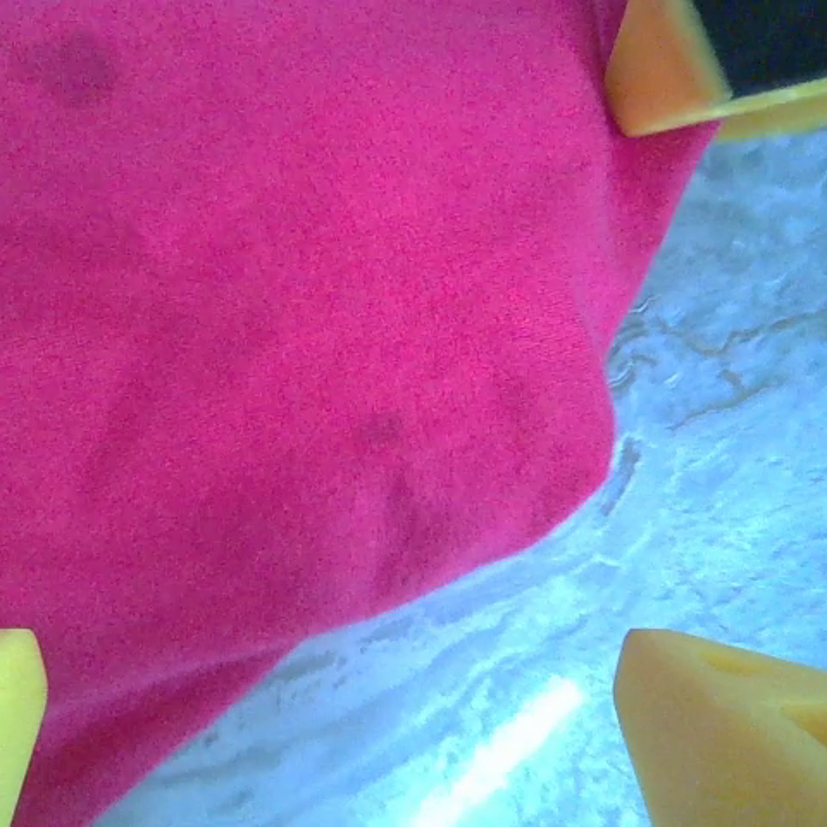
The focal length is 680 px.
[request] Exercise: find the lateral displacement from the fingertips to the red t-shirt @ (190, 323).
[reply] 2.5 centimeters to the left
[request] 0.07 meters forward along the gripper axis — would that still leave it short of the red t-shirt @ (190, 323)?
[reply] No
